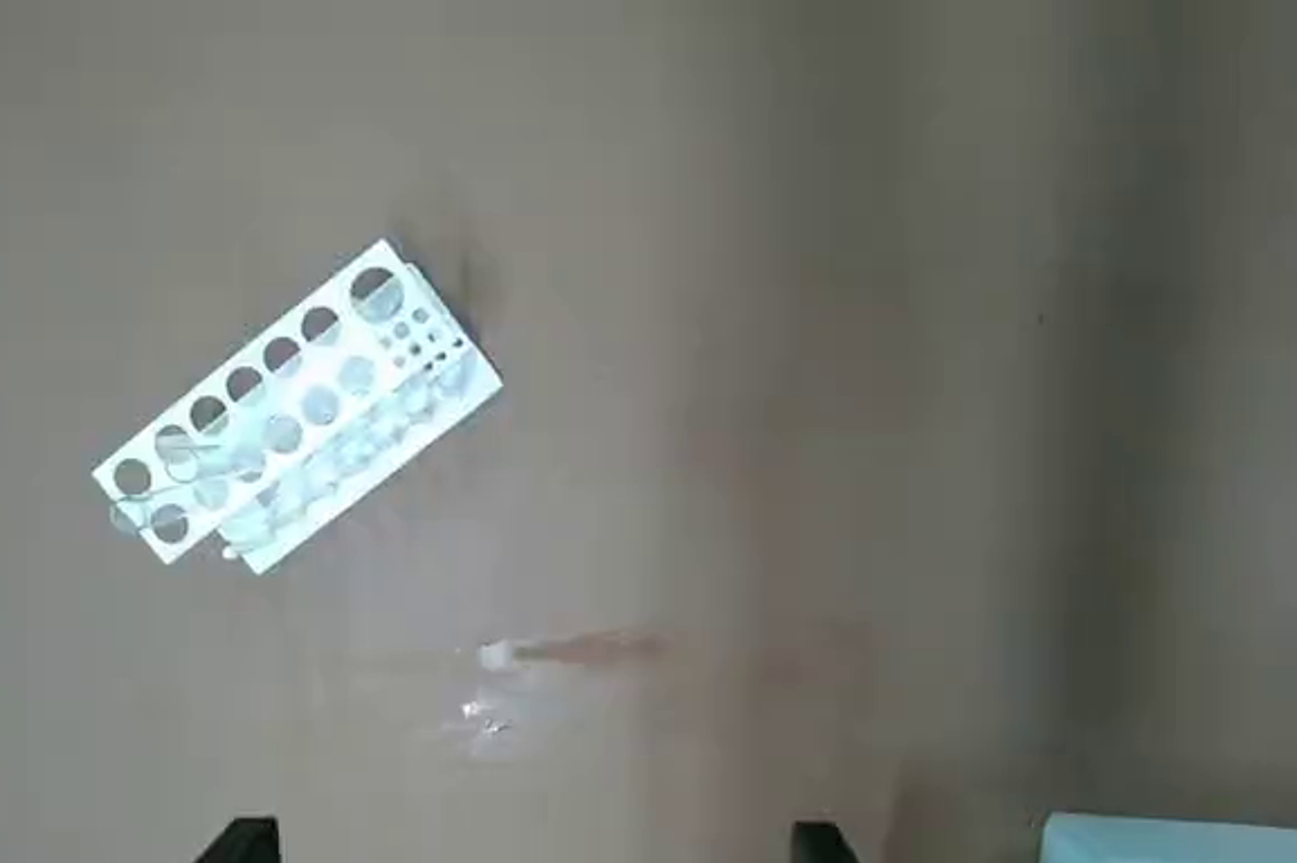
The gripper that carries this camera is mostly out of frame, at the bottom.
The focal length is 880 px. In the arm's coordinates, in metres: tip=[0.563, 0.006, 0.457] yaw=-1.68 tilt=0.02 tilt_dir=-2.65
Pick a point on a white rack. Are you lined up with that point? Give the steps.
White rack: pixel (293, 407)
Spot straight below the gripper: (580, 531)
Gap right in the image ~ -0.164 m
Gap up in the image ~ 0.084 m
Image right, in the arm's axes = (cos(yaw), sin(yaw)) = (cos(-1.68), sin(-1.68)) = (-0.109, -0.994)
Image up, in the arm's axes = (-sin(yaw), cos(yaw)) = (0.994, -0.109)
Move = gap right * image right + gap up * image up = -0.164 * (-0.109, -0.994) + 0.084 * (0.994, -0.109) = (0.101, 0.154) m
New position = tip + move = (0.563, 0.006) + (0.101, 0.154) = (0.664, 0.160) m
Length of the move = sqrt(0.101**2 + 0.154**2) = 0.184 m
Lined up (within 0.02 m)? 0.184 >= 0.02, so no
